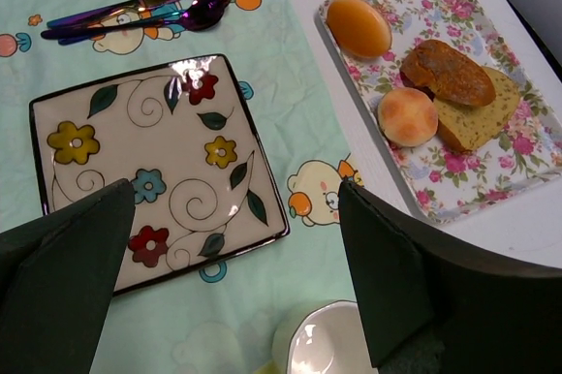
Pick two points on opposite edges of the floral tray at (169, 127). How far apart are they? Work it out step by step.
Actual size ≈ 21.5 cm
Edges: (43, 207), (258, 139)
Size in pixels = √((258 - 43)² + (207 - 139)²) = 225 px
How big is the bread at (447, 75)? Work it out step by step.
Actual size ≈ 10.1 cm
Edges: (411, 52), (490, 102)
Size in pixels = √((490 - 411)² + (102 - 52)²) = 93 px
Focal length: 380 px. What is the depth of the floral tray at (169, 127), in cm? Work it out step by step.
Distance = focal length × actual size / size in pixels = 380 × 21.5 / 225 = 36.3 cm
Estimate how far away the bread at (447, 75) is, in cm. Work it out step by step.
Distance = focal length × actual size / size in pixels = 380 × 10.1 / 93 = 41.3 cm
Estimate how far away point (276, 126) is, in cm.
41.7
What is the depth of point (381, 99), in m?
0.417
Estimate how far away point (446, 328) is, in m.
0.072
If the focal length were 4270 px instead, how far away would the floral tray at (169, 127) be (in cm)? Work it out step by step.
Distance = focal length × actual size / size in pixels = 4270 × 21.5 / 225 = 408.0 cm
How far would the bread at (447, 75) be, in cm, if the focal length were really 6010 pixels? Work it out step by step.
Distance = focal length × actual size / size in pixels = 6010 × 10.1 / 93 = 652.7 cm
